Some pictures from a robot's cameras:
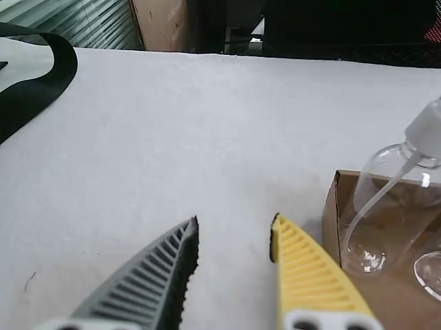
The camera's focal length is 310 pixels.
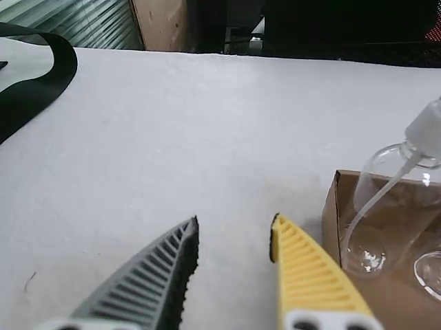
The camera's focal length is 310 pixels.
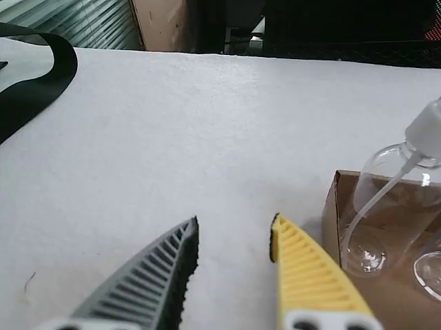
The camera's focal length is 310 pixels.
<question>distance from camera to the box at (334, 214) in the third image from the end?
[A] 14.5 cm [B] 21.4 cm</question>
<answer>[B]</answer>
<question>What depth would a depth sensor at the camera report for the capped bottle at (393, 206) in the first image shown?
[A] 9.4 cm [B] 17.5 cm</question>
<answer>[B]</answer>
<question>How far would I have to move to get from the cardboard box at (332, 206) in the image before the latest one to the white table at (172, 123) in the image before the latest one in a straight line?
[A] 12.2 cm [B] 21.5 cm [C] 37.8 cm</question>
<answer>[B]</answer>
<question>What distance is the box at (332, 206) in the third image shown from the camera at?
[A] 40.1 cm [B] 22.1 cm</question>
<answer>[B]</answer>
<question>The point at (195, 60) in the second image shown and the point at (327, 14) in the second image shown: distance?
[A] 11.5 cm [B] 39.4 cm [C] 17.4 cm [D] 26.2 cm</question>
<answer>[D]</answer>
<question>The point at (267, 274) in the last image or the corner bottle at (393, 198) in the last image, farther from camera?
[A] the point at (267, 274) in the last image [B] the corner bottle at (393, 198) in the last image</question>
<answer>[A]</answer>
